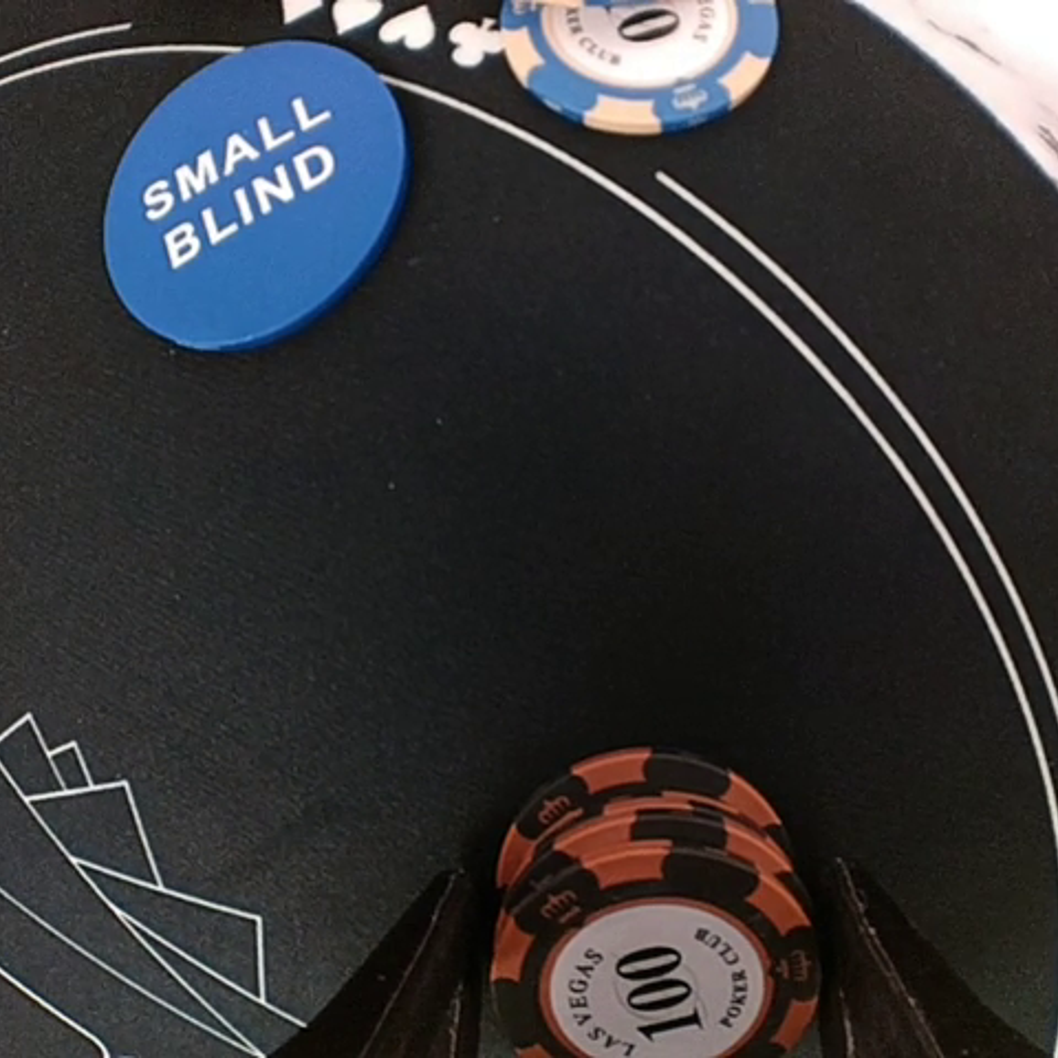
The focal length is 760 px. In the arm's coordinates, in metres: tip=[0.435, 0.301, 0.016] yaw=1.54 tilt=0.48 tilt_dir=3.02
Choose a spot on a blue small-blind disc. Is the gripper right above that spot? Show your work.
Blue small-blind disc: pixel (256, 192)
Spot straight below the gripper: (651, 909)
Gap right in the image ≈ -0.054 m
Gap up in the image ≈ 0.098 m
Image right, in the arm's axes = (cos(yaw), sin(yaw)) = (cos(1.54), sin(1.54)) = (0.031, 1.000)
Image up, in the arm's axes = (-sin(yaw), cos(yaw)) = (-1.000, 0.031)
Move = gap right × image right + gap up × image up = -0.054 × (0.031, 1.000) + 0.098 × (-1.000, 0.031) = (-0.100, -0.051) m
Goal = tip + move = (0.435, 0.301) + (-0.100, -0.051) = (0.335, 0.250) m
Length of the move = √((-0.100)² + (-0.051)²) = 0.112 m
Lined up (within 0.02 m)? 0.112 ≥ 0.02, so no
